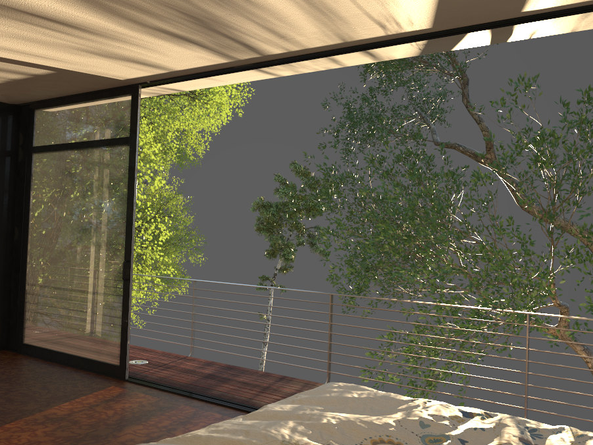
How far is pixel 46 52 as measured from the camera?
3.56 m

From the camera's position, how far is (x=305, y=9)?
2.79 meters

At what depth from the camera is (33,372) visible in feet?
16.8

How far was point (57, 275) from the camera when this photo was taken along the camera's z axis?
556 cm

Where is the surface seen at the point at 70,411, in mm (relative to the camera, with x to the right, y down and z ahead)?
(-1543, 1290, 4069)

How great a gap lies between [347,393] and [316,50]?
2320 millimetres

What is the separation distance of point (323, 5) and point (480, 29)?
111cm

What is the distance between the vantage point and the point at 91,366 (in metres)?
5.18

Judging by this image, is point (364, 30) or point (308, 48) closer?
point (364, 30)

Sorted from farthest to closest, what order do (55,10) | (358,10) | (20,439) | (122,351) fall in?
(122,351) → (20,439) → (358,10) → (55,10)

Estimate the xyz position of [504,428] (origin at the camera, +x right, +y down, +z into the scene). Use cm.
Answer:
(73, 72, 202)

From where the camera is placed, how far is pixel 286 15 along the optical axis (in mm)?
2886

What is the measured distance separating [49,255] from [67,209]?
51cm

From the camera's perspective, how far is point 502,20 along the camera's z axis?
10.3 feet

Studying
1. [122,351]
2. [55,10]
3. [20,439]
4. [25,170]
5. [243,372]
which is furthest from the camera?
[25,170]

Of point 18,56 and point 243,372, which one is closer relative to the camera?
point 18,56

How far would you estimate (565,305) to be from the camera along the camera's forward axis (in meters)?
8.88

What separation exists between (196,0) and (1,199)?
429cm

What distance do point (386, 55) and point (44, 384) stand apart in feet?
12.1

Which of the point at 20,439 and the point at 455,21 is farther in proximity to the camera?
the point at 20,439

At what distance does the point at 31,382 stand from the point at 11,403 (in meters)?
0.60

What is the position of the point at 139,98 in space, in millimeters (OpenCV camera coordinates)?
(-1324, -1048, 4975)

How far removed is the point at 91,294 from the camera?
5245mm
